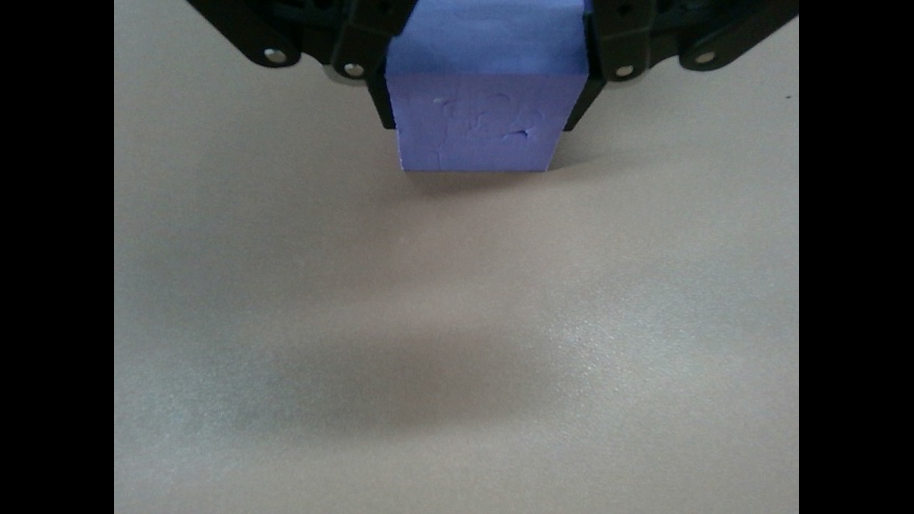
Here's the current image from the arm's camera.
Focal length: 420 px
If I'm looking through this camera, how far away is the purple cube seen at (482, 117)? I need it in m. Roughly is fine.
0.13
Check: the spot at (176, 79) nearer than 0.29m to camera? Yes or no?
Yes
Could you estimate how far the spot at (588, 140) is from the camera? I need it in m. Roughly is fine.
0.17
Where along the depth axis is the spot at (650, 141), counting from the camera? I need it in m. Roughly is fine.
0.17
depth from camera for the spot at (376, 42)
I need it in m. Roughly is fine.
0.10
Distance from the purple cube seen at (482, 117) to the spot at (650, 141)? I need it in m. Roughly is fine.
0.08
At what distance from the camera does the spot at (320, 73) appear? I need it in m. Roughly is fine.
0.18
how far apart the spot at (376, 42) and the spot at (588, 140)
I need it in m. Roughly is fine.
0.11
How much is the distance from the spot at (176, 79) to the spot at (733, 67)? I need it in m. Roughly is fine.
0.25
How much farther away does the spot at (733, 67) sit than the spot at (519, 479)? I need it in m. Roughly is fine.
0.04
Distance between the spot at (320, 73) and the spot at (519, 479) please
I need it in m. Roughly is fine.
0.18
